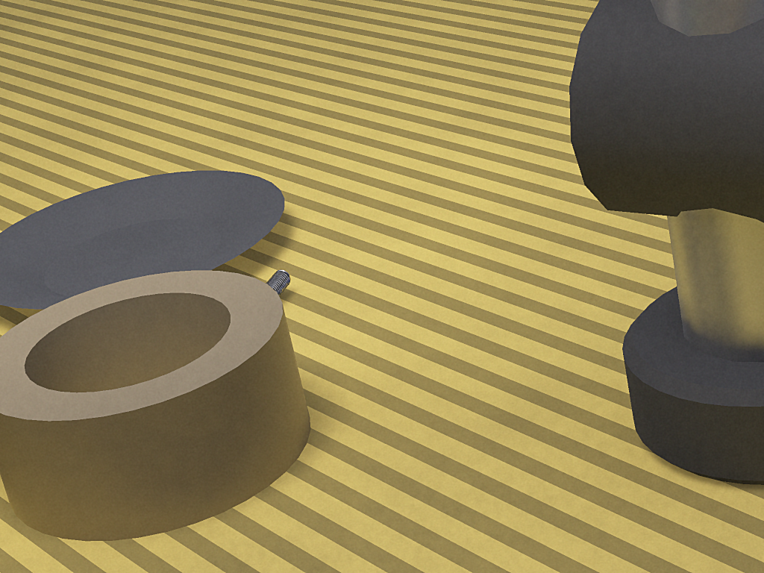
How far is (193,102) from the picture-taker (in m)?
1.07

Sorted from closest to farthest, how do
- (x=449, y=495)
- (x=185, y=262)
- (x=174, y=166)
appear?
(x=449, y=495) → (x=185, y=262) → (x=174, y=166)

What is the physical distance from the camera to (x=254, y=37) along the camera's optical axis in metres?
1.17

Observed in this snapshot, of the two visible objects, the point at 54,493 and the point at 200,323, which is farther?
the point at 200,323

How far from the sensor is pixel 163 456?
62.2 cm

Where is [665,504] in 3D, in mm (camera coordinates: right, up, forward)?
(90, -69, 588)

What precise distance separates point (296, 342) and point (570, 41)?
0.36 metres

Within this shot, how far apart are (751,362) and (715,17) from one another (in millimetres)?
113

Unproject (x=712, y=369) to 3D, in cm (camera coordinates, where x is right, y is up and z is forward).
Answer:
(10.5, -2.6, 58.9)

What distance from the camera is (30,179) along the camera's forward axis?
3.287ft

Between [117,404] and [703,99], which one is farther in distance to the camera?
[117,404]

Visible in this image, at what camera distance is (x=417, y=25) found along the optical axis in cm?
112.2

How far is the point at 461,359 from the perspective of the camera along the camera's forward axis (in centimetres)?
70.7

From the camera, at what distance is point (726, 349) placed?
59.1 centimetres

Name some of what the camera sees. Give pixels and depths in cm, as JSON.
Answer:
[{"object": "plate", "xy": [134, 233], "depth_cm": 88.5}]

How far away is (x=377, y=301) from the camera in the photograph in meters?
0.77

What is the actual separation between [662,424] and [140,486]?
0.18 m

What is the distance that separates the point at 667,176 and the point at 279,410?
0.17m
